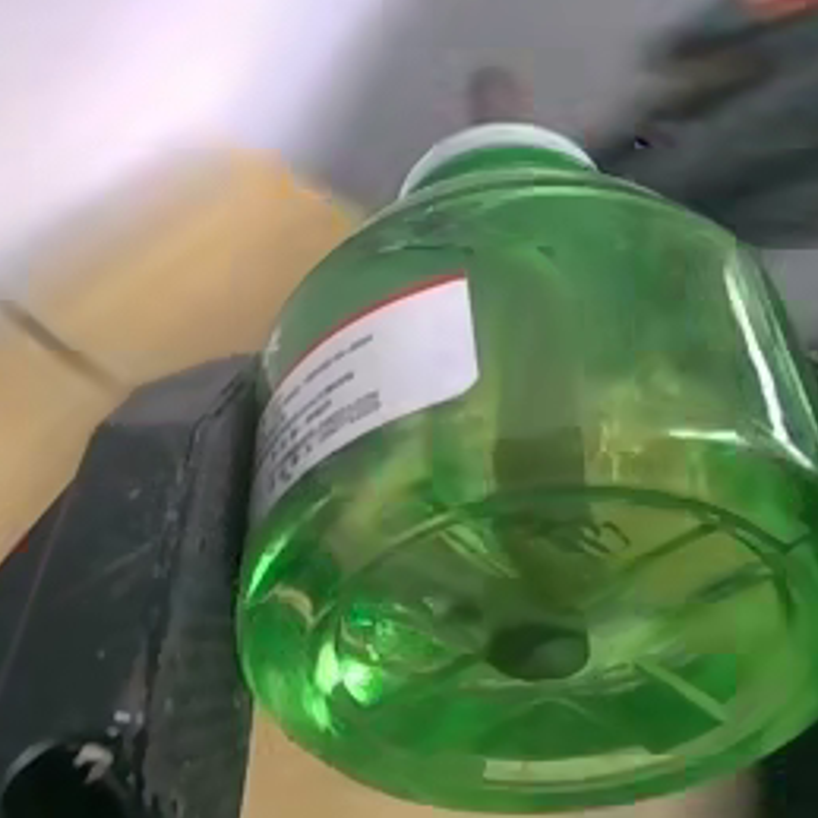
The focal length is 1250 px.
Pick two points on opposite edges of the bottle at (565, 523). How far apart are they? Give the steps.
Physical size ≈ 4.6 cm
Opposite edges: (535, 812), (602, 174)
Apparent size = √((602 - 535)² + (812 - 174)²) = 642 px
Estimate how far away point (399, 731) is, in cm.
8.3
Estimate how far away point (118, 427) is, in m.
0.08
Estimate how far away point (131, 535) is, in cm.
7.0
